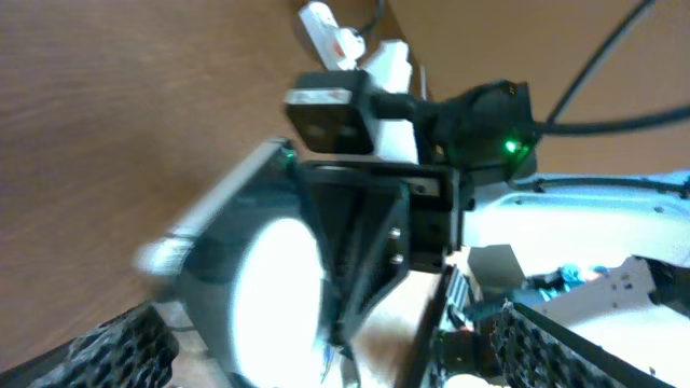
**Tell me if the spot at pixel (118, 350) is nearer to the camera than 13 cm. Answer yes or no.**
Yes.

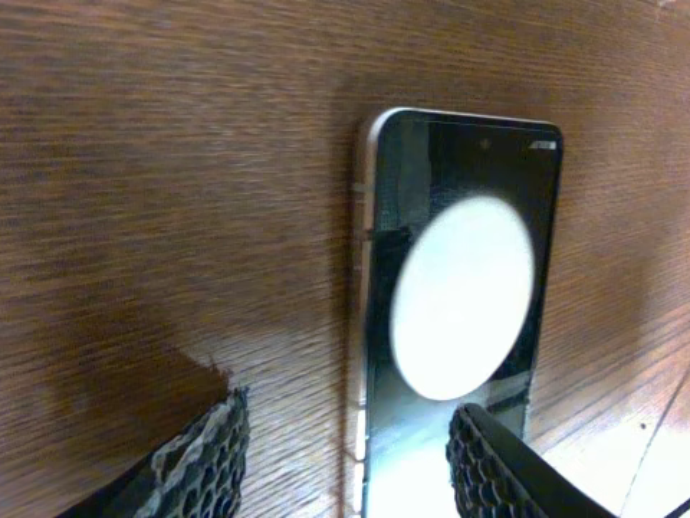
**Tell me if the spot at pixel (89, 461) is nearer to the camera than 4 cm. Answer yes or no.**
No.

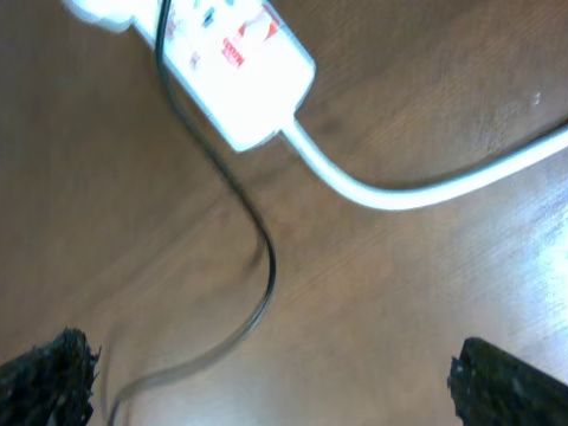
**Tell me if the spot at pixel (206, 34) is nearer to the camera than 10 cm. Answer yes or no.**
No.

